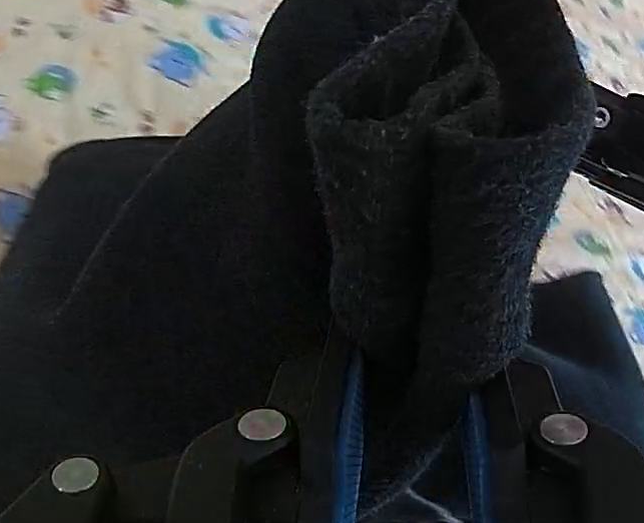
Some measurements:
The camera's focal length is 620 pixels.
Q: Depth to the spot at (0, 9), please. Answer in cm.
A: approximately 31.5cm
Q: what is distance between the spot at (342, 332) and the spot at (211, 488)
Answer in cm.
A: approximately 3.9cm
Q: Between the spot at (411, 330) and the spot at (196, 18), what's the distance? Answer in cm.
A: approximately 33.9cm
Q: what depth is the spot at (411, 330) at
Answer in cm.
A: approximately 9.9cm
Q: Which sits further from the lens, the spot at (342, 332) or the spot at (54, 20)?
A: the spot at (54, 20)
